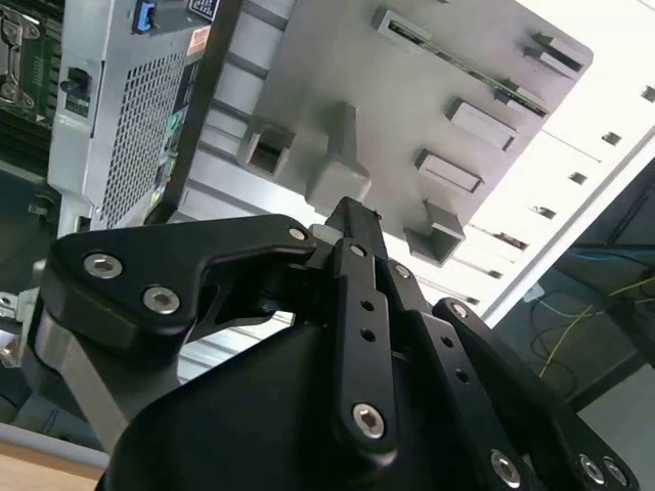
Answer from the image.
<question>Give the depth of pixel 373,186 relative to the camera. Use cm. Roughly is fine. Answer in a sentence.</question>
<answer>Pixel 373,186 is at a depth of 36 centimetres.</answer>
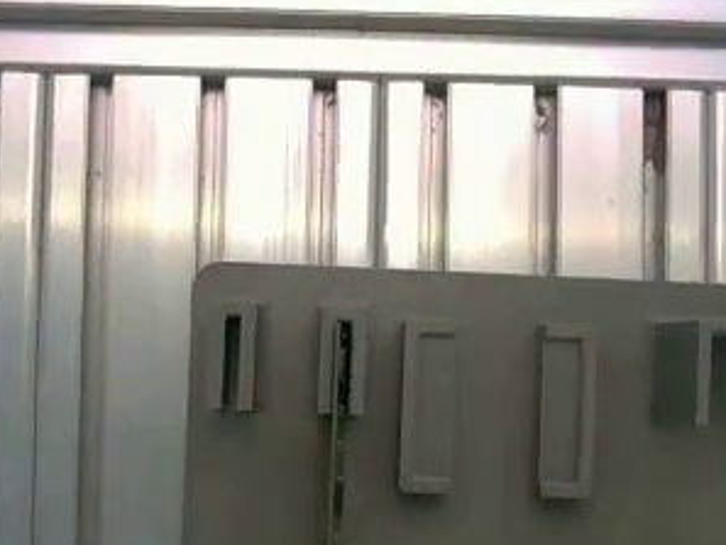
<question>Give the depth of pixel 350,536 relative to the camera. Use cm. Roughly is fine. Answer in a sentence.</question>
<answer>Pixel 350,536 is at a depth of 33 centimetres.</answer>
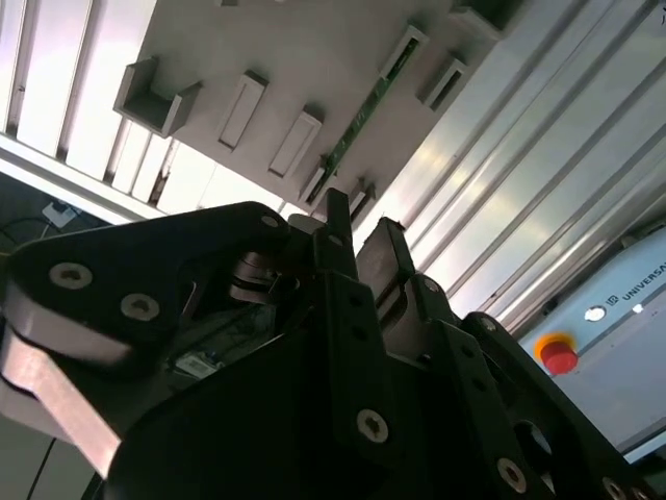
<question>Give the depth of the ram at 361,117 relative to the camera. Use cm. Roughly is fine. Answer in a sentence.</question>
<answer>The ram at 361,117 is at a depth of 30 centimetres.</answer>
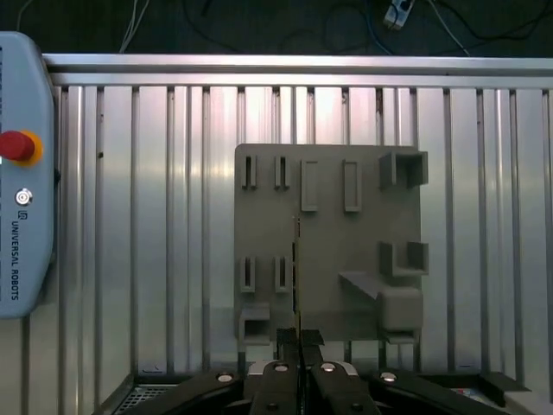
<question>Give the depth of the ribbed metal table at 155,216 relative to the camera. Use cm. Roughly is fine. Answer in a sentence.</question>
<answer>The ribbed metal table at 155,216 is at a depth of 38 centimetres.</answer>
